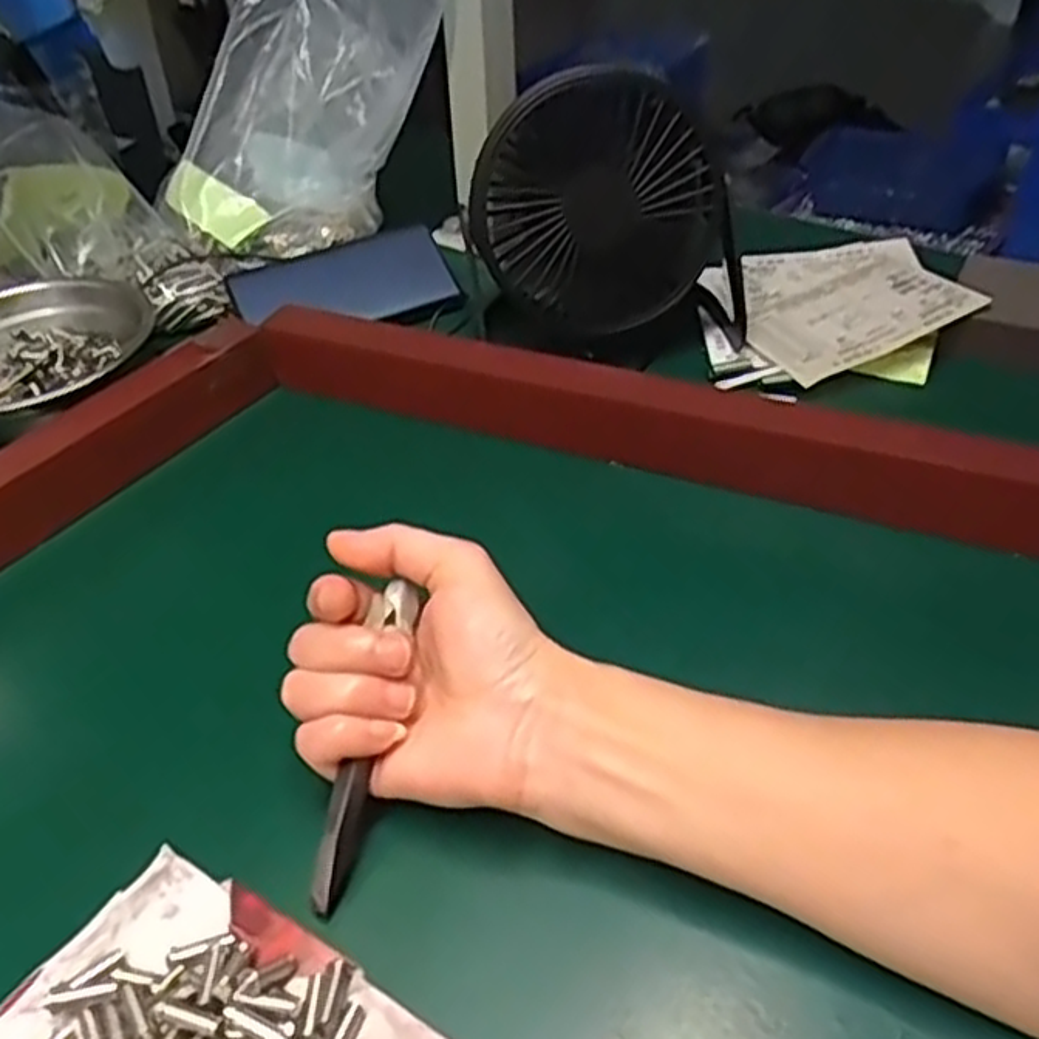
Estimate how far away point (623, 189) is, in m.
0.476
